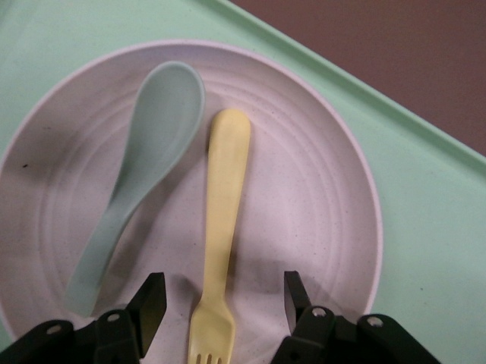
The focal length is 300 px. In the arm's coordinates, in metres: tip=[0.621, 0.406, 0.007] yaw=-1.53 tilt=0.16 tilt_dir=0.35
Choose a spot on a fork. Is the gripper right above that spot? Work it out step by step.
Fork: at (222, 228)
Going straight down, the gripper lands at: (225, 290)
Offset right in the picture ≈ -0.001 m
Offset up in the picture ≈ 0.035 m
Picture right, in the arm's axes = (cos(yaw), sin(yaw)) = (cos(-1.53), sin(-1.53)) = (0.041, -0.999)
Picture up, in the arm's axes = (-sin(yaw), cos(yaw)) = (0.999, 0.041)
Move = offset right · picture right + offset up · picture up = -0.001 · (0.041, -0.999) + 0.035 · (0.999, 0.041) = (0.035, 0.002) m
Goal = tip + move = (0.621, 0.406) + (0.035, 0.002) = (0.656, 0.408) m
Distance to move = √(0.035² + 0.002²) = 0.035 m
Lined up (within 0.02 m)? 0.035 ≥ 0.02, so no
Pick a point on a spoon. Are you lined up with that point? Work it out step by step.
Spoon: at (140, 174)
Going straight down, the gripper lands at: (225, 290)
Offset right in the picture ≈ -0.042 m
Offset up in the picture ≈ 0.065 m
Picture right, in the arm's axes = (cos(yaw), sin(yaw)) = (cos(-1.53), sin(-1.53)) = (0.041, -0.999)
Picture up, in the arm's axes = (-sin(yaw), cos(yaw)) = (0.999, 0.041)
Move = offset right · picture right + offset up · picture up = -0.042 · (0.041, -0.999) + 0.065 · (0.999, 0.041) = (0.063, 0.045) m
Goal = tip + move = (0.621, 0.406) + (0.063, 0.045) = (0.684, 0.451) m
Distance to move = √(0.063² + 0.045²) = 0.077 m
Lined up (within 0.02 m)? 0.077 ≥ 0.02, so no
